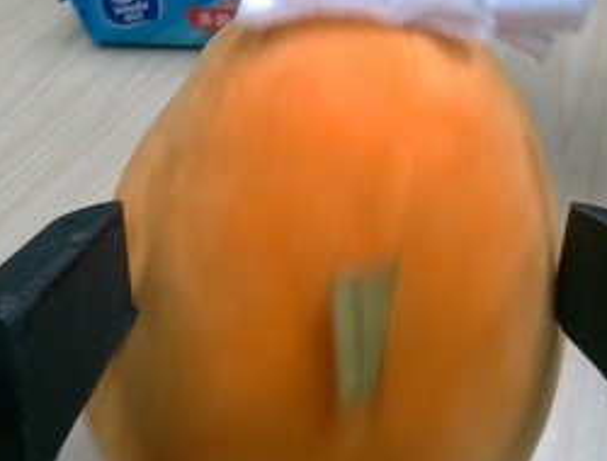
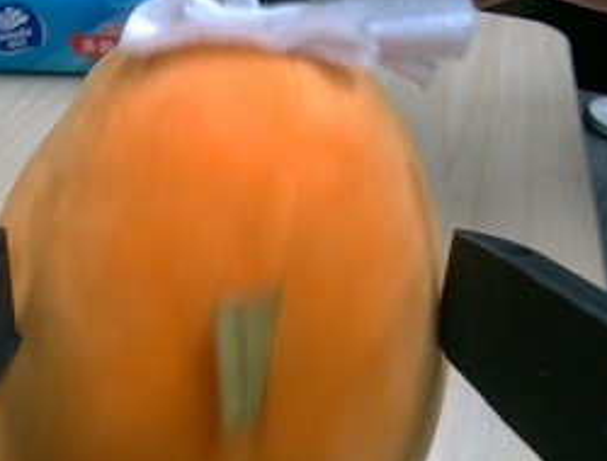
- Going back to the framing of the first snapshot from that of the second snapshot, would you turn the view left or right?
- left
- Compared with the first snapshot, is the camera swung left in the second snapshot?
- no
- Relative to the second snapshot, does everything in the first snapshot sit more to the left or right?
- right
